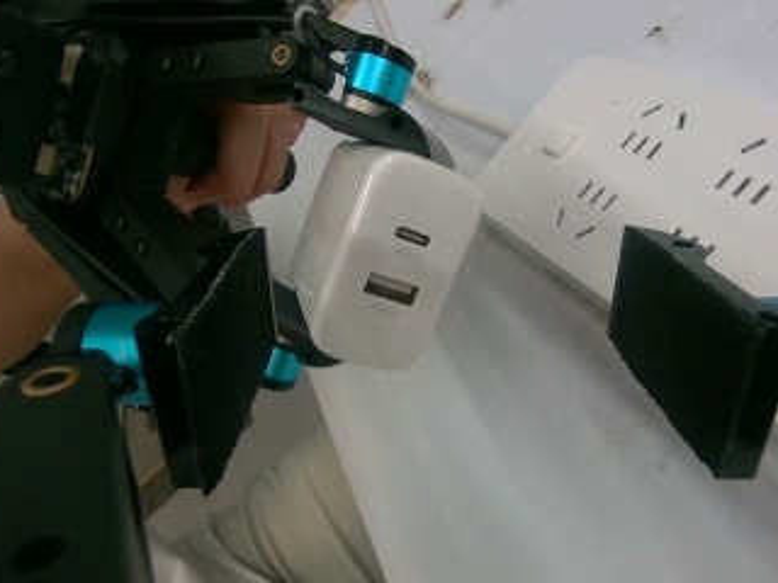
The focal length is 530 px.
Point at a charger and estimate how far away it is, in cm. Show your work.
Pixel: (385, 265)
Endpoints: (341, 357), (415, 157)
Size in pixels = √((415 − 341)² + (357 − 157)²) = 213 px
Physical size ≈ 4.8 cm
Distance = focal length × physical size / size in pixels = 530 × 4.8 / 213 = 11.9 cm
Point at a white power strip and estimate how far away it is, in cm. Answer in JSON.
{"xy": [711, 156], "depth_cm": 18.3}
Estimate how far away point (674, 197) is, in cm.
18.5
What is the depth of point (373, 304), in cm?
11.8
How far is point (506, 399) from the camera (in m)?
0.226
